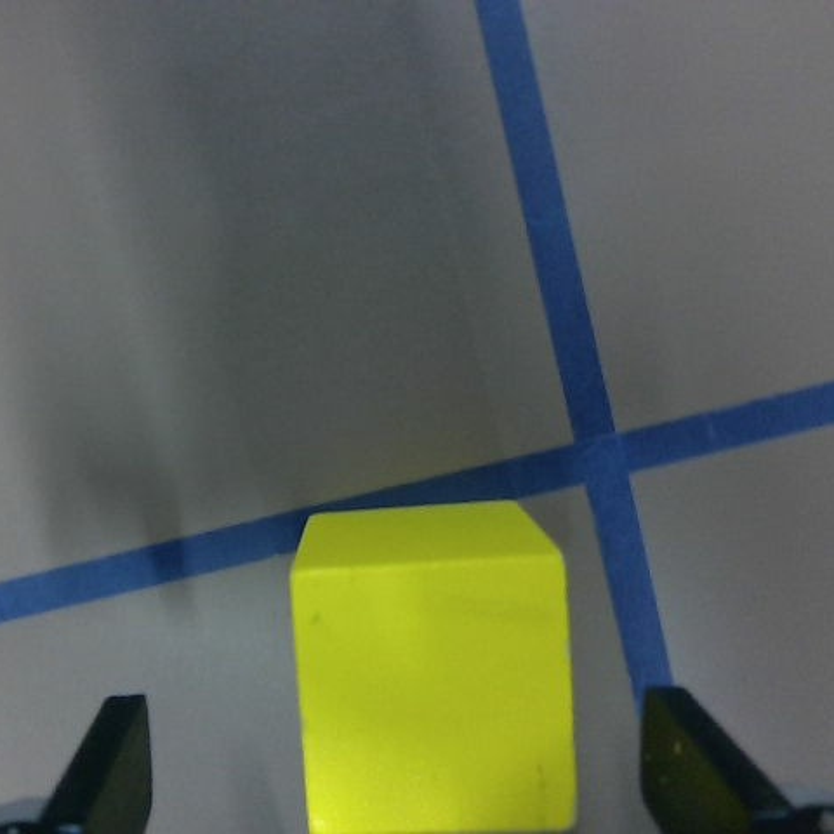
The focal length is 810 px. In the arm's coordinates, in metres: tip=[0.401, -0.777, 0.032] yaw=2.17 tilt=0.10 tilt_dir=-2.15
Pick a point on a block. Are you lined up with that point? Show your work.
Block: pixel (433, 629)
Where the gripper would land: (390, 709)
Gap right in the image: about 0.008 m
Gap up in the image: about 0.020 m
Image right, in the arm's axes = (cos(yaw), sin(yaw)) = (cos(2.17), sin(2.17)) = (-0.564, 0.826)
Image up, in the arm's axes = (-sin(yaw), cos(yaw)) = (-0.826, -0.564)
Move = gap right * image right + gap up * image up = 0.008 * (-0.564, 0.826) + 0.020 * (-0.826, -0.564) = (-0.021, -0.005) m
Target = tip + move = (0.401, -0.777) + (-0.021, -0.005) = (0.380, -0.782) m
Distance to move = sqrt((-0.021)^2 + (-0.005)^2) = 0.022 m
Lined up (within 0.02 m)? 0.022 >= 0.02, so no
